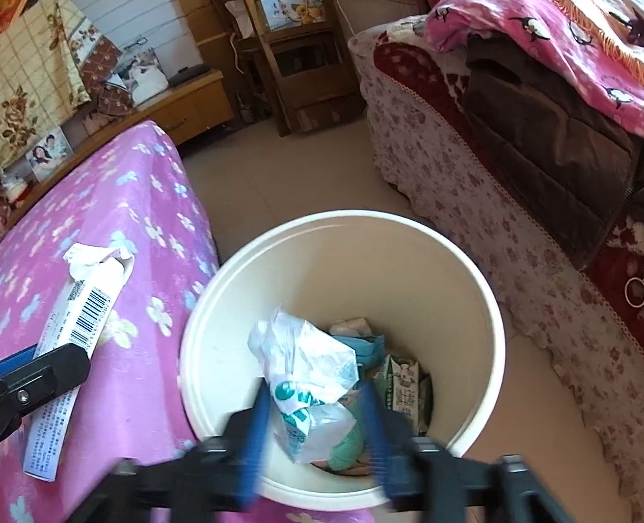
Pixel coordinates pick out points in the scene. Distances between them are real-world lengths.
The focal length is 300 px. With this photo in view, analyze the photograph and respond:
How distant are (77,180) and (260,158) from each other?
839 mm

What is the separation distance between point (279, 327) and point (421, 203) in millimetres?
700

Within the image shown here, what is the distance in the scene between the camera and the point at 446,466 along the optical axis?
0.06 metres

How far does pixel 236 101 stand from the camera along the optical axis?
1456 mm

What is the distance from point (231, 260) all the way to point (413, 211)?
63.7 cm

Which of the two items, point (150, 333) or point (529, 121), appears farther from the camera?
point (529, 121)

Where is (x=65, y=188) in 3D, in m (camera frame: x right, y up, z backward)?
(-0.538, 0.186, -0.463)

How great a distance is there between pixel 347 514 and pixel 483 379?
22.9 centimetres

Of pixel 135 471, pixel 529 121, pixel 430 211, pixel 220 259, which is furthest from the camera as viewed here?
pixel 220 259

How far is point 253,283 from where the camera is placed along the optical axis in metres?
0.31

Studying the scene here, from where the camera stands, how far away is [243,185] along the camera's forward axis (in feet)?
3.62

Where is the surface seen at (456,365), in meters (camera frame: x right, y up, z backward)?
(0.142, -0.104, -0.279)

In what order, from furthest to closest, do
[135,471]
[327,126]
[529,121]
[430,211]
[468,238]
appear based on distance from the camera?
[327,126] → [430,211] → [468,238] → [529,121] → [135,471]

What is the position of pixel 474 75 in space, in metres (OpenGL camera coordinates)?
(0.201, 0.258, -0.312)

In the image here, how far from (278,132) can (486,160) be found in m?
1.16

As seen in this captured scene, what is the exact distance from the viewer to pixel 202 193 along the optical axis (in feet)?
3.72

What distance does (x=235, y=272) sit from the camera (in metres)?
0.29

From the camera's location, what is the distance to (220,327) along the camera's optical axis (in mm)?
277

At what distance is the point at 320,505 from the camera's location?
0.14m

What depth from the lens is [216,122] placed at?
129.0 centimetres

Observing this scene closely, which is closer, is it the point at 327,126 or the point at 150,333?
the point at 150,333

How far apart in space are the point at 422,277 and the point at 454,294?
1.73 inches

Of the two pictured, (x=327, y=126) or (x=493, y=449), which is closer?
(x=493, y=449)
